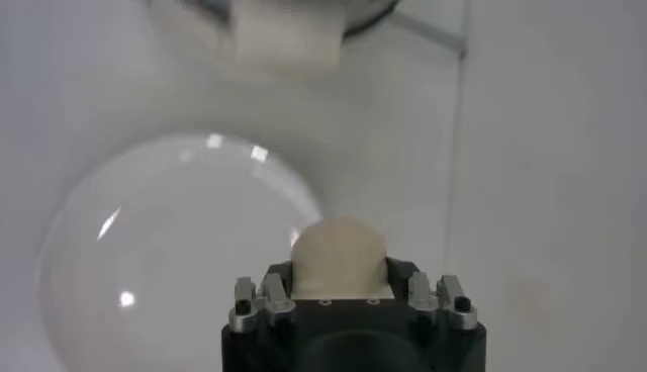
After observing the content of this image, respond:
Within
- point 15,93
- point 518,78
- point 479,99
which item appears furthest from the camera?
point 479,99

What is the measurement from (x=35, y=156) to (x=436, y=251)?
1.738 ft

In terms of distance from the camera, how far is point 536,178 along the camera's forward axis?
16.44 inches

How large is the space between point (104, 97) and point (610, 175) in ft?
1.819

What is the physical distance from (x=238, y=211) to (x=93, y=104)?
0.649 feet

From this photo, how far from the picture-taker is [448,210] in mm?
537

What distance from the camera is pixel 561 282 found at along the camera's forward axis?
372 mm

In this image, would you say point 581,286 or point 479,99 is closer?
point 581,286

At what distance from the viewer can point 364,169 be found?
1.588 ft

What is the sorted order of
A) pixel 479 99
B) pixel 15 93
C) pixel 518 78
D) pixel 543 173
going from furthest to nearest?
pixel 479 99
pixel 518 78
pixel 543 173
pixel 15 93

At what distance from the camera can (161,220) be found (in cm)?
38.1

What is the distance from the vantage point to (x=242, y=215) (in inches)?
16.25

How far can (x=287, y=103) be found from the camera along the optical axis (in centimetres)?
44.5

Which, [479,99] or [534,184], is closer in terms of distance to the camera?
[534,184]

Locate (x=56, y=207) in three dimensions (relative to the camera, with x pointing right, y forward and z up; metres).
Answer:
(-0.288, 0.352, -0.017)

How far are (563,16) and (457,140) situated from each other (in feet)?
0.673

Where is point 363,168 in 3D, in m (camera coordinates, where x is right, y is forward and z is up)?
(0.054, 0.483, 0.034)

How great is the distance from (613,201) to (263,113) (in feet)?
1.327

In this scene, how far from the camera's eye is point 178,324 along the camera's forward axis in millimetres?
387

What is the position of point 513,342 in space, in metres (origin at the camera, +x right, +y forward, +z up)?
(0.235, 0.414, -0.188)

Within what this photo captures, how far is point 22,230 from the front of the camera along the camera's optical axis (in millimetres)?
341
